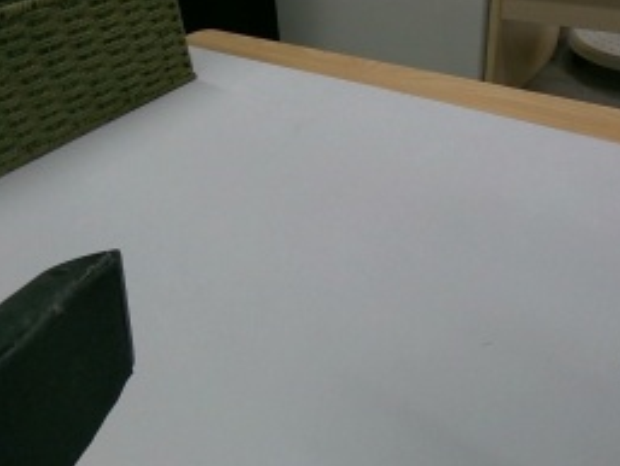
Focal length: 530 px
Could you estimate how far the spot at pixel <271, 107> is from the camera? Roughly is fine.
approximately 493 mm
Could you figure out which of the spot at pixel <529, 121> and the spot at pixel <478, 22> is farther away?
the spot at pixel <478, 22>
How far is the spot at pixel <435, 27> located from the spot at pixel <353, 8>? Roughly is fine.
approximately 285 mm
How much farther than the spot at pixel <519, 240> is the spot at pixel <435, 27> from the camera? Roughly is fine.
approximately 1212 mm
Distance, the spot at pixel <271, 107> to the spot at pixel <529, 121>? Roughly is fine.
approximately 228 mm
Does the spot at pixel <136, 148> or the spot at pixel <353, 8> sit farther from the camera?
the spot at pixel <353, 8>
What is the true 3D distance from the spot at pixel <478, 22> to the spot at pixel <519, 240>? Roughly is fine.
approximately 1318 mm
